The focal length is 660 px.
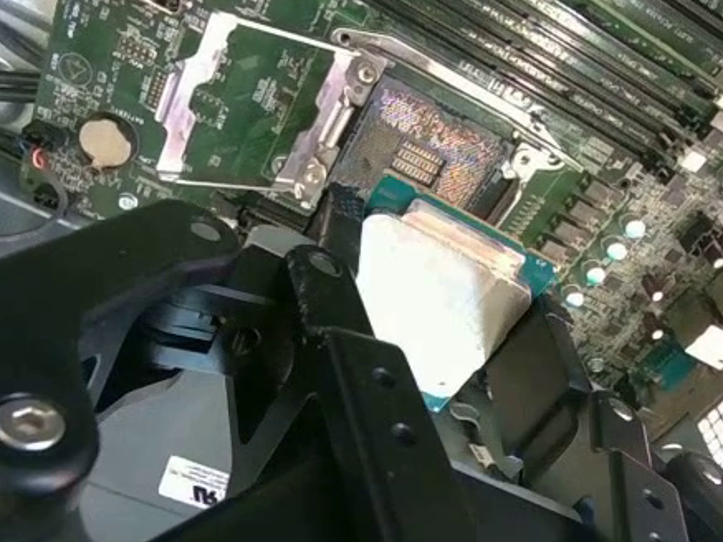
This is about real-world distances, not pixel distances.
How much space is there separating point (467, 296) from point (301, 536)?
0.085 m

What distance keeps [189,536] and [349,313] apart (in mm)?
46

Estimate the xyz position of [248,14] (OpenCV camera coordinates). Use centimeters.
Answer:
(-4.0, -9.2, 24.2)

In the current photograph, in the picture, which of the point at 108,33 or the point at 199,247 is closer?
the point at 199,247

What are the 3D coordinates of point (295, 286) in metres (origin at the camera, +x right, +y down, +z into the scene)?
(-0.010, 0.003, 0.103)

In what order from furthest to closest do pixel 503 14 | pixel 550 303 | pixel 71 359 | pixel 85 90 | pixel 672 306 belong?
pixel 672 306
pixel 85 90
pixel 503 14
pixel 550 303
pixel 71 359

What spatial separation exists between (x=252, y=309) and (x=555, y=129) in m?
0.187

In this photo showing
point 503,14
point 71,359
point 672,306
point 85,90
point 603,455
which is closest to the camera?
point 71,359

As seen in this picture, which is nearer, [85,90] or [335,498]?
[335,498]

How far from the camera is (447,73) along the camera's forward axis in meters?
0.246

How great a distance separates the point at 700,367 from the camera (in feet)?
0.965

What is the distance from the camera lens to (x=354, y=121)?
256mm

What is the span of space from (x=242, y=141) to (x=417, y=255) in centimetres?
15.0

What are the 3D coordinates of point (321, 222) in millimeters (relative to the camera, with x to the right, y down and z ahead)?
(-8, -10, 135)

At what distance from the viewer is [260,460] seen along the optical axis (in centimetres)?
9.6

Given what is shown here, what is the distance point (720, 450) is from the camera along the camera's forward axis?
26.6cm

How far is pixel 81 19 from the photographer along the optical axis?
0.247m

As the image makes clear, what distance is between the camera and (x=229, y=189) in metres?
0.278

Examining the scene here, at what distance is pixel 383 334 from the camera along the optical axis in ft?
0.491

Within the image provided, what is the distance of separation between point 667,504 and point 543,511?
19mm

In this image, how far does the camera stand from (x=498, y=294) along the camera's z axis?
0.471 ft

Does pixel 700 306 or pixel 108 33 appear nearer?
pixel 108 33

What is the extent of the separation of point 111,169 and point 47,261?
8.23 inches
